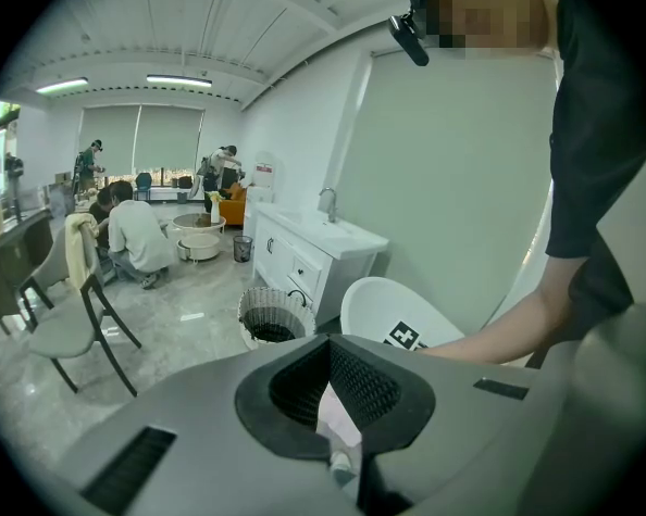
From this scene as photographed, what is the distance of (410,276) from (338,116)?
60.18 inches

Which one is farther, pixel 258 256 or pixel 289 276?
pixel 258 256

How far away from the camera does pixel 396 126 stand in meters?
1.029

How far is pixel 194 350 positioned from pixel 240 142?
185.58 inches

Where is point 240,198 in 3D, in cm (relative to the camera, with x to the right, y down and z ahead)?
(-163.0, -118.5, 296.2)

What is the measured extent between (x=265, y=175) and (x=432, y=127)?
1.981 metres

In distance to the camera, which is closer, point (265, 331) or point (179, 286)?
point (265, 331)

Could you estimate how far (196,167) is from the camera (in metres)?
3.565

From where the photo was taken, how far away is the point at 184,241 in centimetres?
160.7

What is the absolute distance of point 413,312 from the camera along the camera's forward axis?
87.0 centimetres

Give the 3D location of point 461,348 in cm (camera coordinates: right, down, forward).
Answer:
(26.9, 17.8, 23.9)

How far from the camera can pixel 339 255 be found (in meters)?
0.746

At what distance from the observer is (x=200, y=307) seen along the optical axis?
115.5 cm

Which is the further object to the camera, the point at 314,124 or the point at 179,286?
the point at 314,124

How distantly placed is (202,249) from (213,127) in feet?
13.642

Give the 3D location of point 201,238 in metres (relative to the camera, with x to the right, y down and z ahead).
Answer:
(-1.504, -0.240, 1.771)

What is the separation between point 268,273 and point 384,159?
136.5 centimetres

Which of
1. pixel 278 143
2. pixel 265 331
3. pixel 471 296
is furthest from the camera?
pixel 278 143

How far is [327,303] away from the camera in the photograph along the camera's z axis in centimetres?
97.1

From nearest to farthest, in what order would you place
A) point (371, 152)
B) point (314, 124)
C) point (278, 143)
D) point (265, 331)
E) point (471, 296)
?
1. point (471, 296)
2. point (265, 331)
3. point (371, 152)
4. point (314, 124)
5. point (278, 143)

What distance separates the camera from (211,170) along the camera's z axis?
2352 mm

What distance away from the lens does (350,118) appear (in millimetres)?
1263

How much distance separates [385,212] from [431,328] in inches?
34.84
